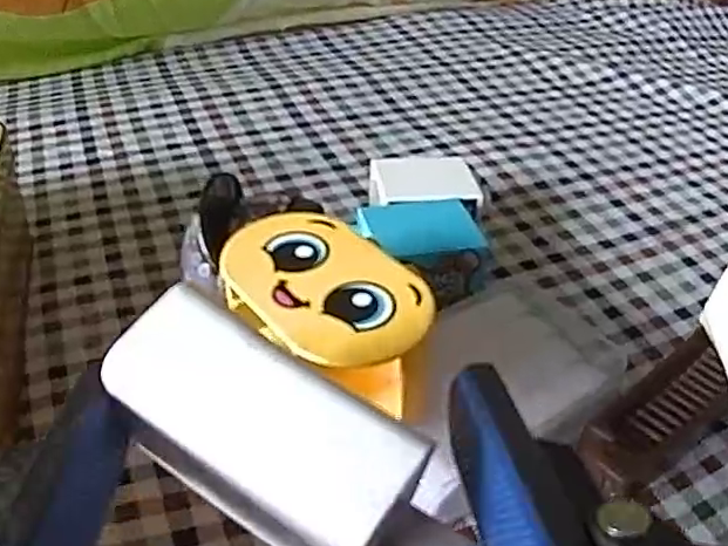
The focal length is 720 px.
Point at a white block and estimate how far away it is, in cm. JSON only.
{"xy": [423, 179], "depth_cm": 26.5}
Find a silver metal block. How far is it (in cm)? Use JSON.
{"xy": [263, 429], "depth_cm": 9.8}
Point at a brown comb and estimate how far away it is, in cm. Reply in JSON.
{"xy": [661, 394], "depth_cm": 19.0}
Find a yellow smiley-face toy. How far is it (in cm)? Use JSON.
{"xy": [327, 294], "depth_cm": 17.0}
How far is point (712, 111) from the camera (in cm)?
39.1
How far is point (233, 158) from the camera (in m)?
0.346
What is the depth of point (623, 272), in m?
0.262
